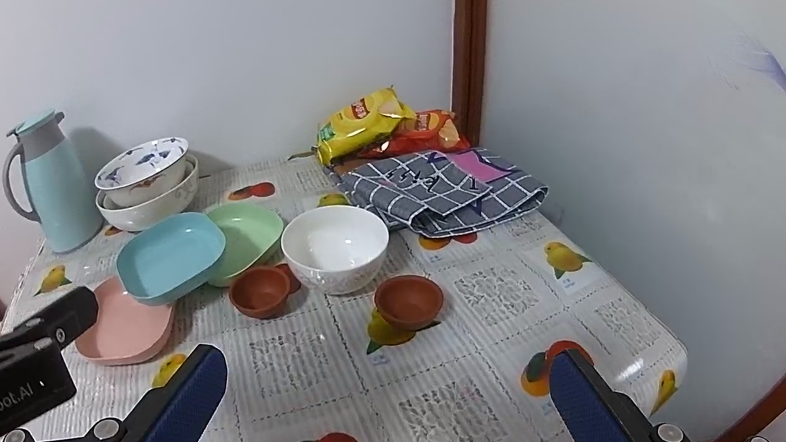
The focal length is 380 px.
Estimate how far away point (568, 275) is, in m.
0.44
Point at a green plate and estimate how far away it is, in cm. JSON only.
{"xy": [252, 227], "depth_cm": 52.1}
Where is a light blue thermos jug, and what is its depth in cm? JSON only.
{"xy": [70, 213], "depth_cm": 47.5}
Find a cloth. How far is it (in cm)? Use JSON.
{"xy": [434, 194], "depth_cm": 54.8}
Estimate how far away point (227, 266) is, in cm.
45.6
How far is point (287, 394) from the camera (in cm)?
32.8
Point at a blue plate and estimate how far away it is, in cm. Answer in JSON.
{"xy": [172, 255], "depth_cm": 43.3}
